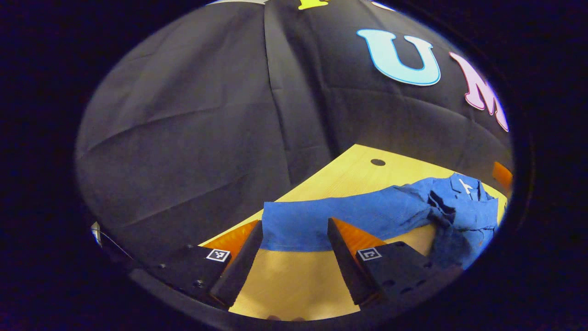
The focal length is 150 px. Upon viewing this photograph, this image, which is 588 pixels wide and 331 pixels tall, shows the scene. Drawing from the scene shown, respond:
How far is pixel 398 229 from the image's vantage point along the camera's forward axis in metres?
0.217

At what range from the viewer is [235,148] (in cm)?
60.9

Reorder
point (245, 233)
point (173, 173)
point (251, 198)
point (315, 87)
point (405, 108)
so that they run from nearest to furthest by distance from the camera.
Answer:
point (245, 233) → point (405, 108) → point (173, 173) → point (315, 87) → point (251, 198)

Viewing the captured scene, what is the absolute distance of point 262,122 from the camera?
64.5cm

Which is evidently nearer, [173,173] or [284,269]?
[284,269]

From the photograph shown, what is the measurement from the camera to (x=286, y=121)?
685 millimetres

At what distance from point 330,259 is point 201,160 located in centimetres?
59.7

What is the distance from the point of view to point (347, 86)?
19.65 inches

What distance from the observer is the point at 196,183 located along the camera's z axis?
0.535 meters

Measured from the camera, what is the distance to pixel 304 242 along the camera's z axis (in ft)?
0.783

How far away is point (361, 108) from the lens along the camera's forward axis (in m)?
0.521

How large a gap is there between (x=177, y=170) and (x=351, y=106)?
0.798 metres

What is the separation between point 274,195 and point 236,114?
1.688 ft

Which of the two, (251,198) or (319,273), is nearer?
(319,273)

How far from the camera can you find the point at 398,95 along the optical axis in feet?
1.237

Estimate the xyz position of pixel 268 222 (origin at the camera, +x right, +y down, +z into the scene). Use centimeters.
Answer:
(-5.4, 12.6, 28.5)

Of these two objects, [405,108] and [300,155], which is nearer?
[405,108]

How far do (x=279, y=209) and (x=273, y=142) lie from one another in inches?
18.51

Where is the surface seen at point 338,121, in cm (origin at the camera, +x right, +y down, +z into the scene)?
(21.0, -25.0, 63.1)

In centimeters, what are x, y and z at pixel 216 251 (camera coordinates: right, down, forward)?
(-5.2, 6.3, 7.4)

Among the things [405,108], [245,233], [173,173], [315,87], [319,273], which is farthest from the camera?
[315,87]

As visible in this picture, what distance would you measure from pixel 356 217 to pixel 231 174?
0.553 meters

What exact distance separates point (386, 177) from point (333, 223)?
375 millimetres
